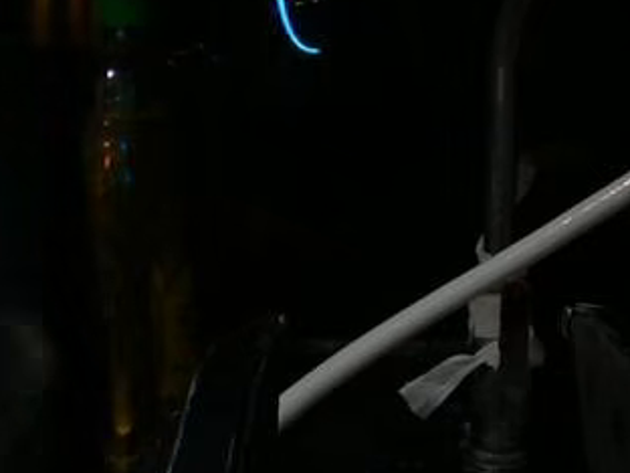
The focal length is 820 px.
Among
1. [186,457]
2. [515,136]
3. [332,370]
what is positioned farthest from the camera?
[515,136]

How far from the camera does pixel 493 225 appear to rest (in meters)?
0.407

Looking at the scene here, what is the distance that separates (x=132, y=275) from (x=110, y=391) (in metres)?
0.066

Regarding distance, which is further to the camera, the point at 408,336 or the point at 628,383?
the point at 408,336

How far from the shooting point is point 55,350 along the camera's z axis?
1.438 ft

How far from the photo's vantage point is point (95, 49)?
405mm

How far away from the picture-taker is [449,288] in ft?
1.055

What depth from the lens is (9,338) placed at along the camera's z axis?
0.406 metres

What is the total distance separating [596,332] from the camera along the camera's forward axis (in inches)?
3.94

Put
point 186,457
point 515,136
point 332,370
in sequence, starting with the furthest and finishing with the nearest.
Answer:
point 515,136 → point 332,370 → point 186,457

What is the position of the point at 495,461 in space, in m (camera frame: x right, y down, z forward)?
(0.097, 0.120, 0.430)

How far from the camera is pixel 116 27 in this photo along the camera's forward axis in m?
0.404

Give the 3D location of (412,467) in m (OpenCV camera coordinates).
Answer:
(0.054, 0.127, 0.445)

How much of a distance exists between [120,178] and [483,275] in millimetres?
186

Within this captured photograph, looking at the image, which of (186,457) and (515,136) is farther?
(515,136)

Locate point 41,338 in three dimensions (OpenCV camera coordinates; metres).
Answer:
(-0.139, 0.052, 0.425)

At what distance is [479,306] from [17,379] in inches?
9.28

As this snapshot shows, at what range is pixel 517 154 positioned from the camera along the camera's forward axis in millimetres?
398

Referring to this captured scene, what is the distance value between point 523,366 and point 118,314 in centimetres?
20.2

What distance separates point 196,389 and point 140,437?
0.370 m

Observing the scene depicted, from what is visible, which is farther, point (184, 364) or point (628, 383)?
point (184, 364)

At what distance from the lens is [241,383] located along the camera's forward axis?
0.085m

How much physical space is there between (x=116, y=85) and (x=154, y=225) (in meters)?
0.070
